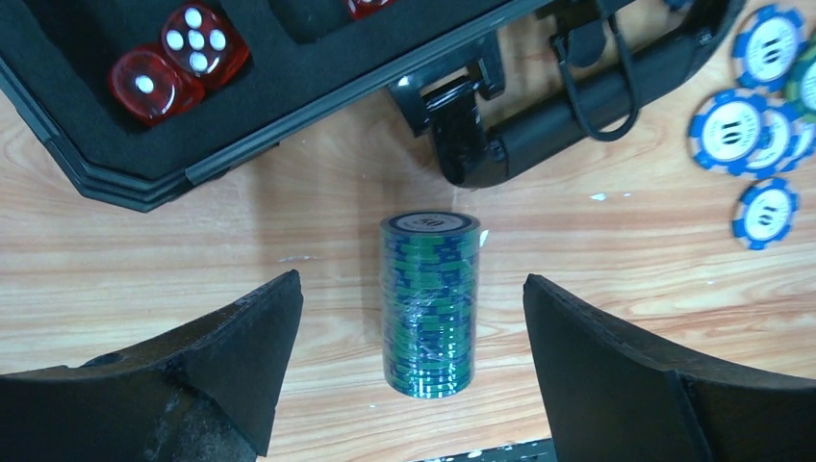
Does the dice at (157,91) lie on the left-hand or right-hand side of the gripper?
Left
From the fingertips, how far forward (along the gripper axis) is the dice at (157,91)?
2.0 centimetres
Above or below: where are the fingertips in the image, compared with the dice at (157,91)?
Below
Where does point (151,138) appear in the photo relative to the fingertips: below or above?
Above
